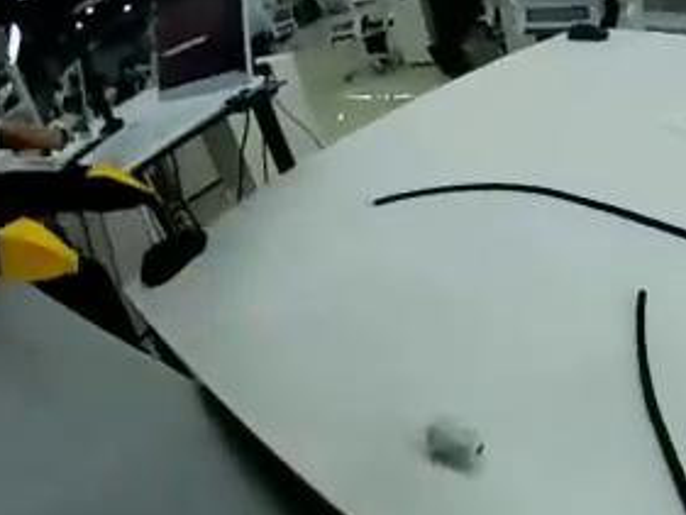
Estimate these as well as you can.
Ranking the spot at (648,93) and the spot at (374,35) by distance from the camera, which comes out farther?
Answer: spot at (374,35)
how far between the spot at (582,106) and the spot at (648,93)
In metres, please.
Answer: 0.113
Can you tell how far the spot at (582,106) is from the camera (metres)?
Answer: 0.654
